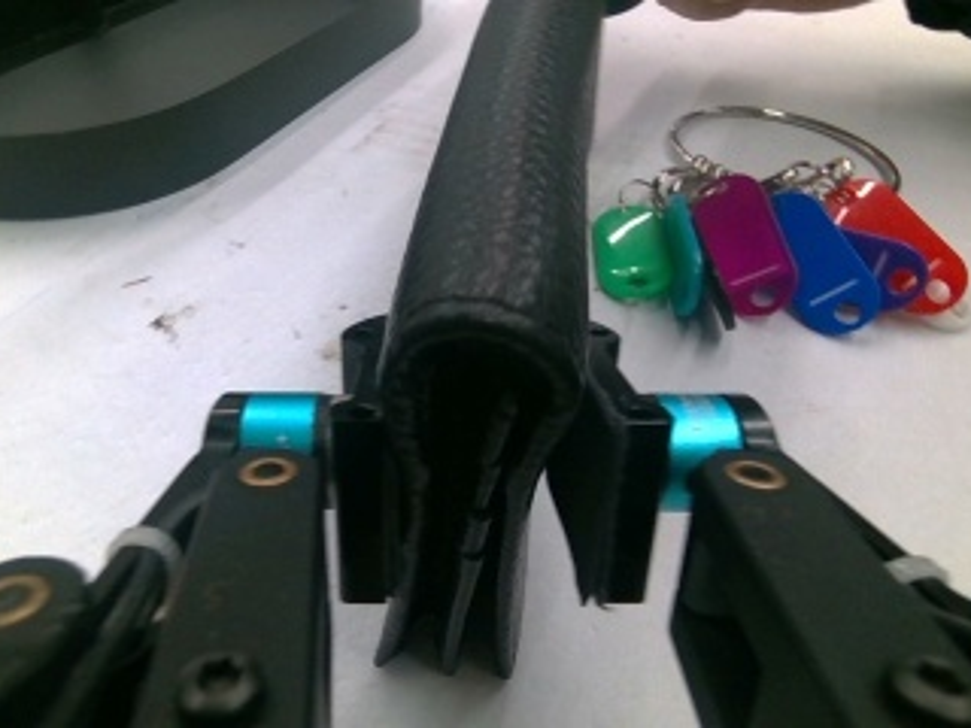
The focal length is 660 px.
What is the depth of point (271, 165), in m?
0.250
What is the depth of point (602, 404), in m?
0.082
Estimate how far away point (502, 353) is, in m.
0.074
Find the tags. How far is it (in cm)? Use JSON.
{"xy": [778, 250], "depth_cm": 19.4}
